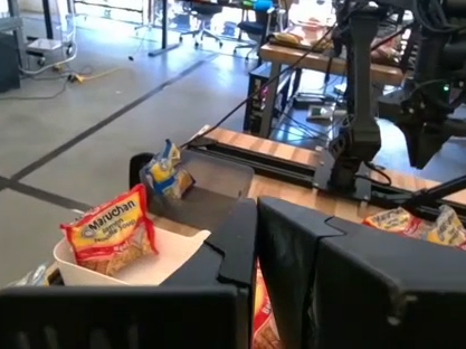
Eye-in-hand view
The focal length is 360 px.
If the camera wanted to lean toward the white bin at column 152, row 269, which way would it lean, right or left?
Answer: left
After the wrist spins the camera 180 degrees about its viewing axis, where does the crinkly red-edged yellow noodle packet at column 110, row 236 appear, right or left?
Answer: right
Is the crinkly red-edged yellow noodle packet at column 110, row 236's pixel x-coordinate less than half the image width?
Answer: yes
